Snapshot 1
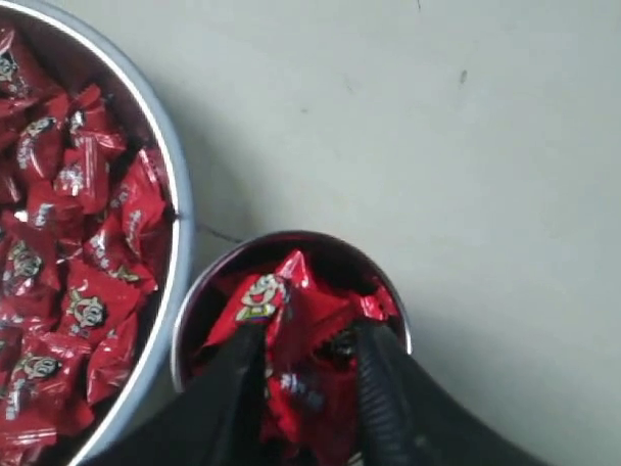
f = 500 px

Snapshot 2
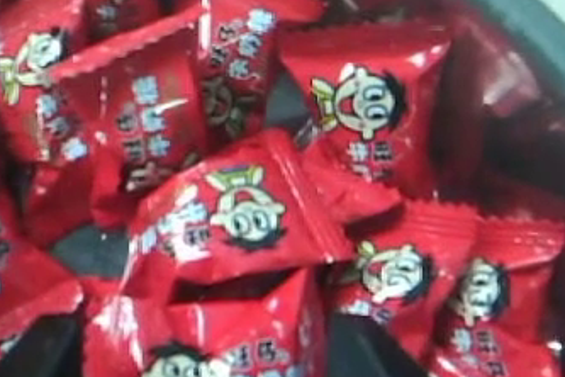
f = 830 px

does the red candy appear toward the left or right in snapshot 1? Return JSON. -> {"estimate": "left"}
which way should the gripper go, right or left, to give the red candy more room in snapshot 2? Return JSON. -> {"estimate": "left"}
